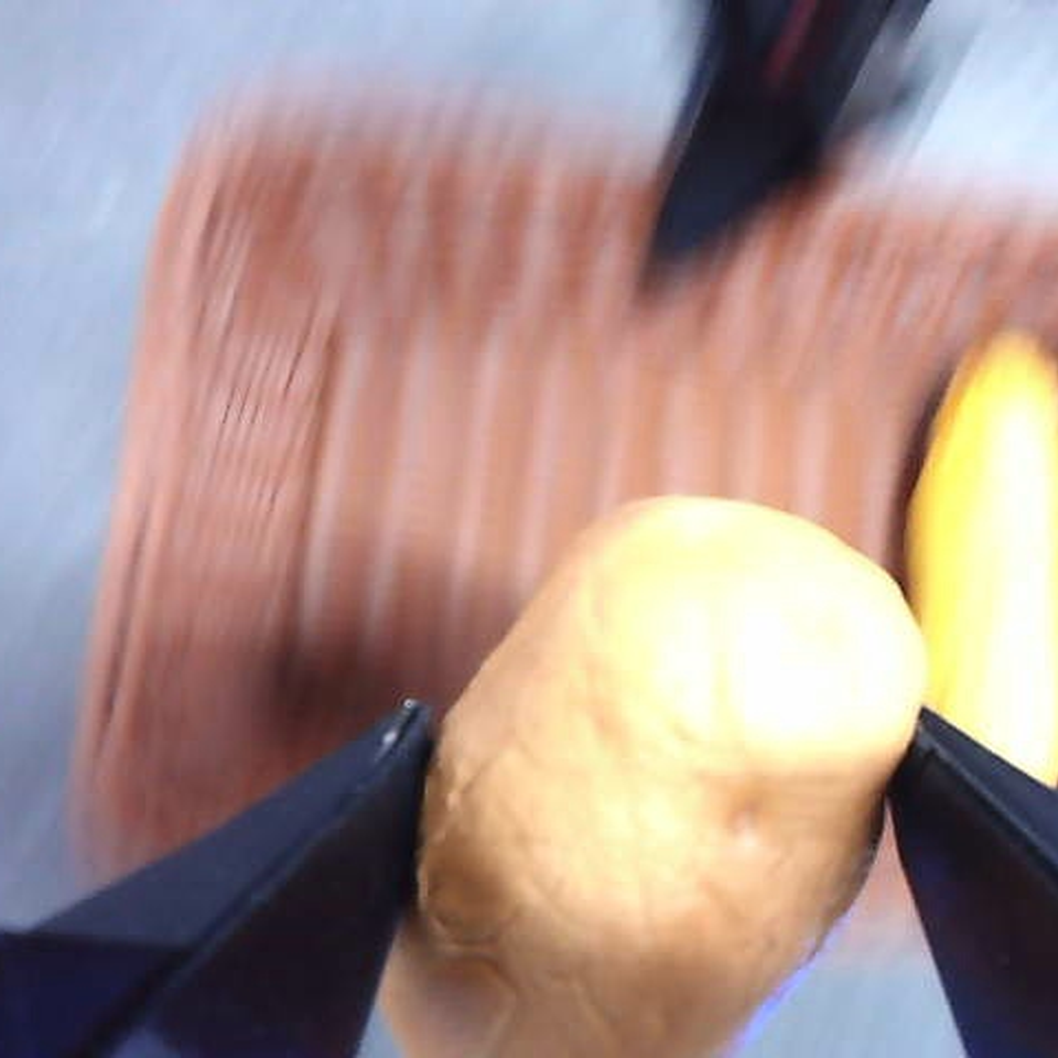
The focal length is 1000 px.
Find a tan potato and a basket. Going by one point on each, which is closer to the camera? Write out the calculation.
Tan potato: pixel (673, 772), depth ≈ 9.9 cm
Basket: pixel (488, 441), depth ≈ 34.2 cm
Depths: 9.9 < 34.2
Closer to the camera: tan potato
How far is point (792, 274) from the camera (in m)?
0.33
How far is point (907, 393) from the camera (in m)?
0.36
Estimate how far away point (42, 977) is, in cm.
6.8
